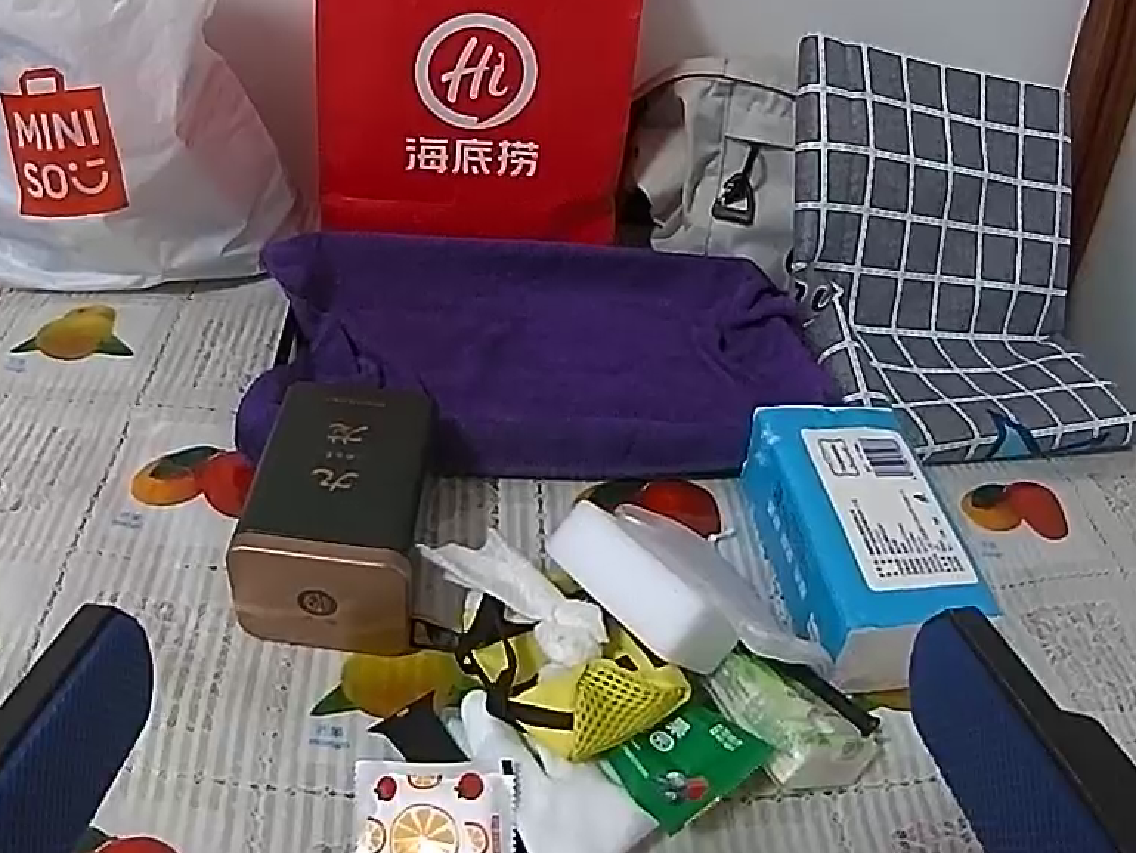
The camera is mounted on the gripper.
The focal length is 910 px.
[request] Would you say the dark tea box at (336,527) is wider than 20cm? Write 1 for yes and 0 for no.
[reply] 0
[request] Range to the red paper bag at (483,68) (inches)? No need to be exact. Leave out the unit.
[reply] 24
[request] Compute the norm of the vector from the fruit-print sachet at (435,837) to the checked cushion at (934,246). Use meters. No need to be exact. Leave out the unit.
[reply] 0.54
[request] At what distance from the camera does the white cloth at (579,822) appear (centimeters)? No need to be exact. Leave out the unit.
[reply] 31
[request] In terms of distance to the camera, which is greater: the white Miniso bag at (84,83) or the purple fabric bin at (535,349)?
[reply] purple fabric bin
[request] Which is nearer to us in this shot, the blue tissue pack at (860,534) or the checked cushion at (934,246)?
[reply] blue tissue pack
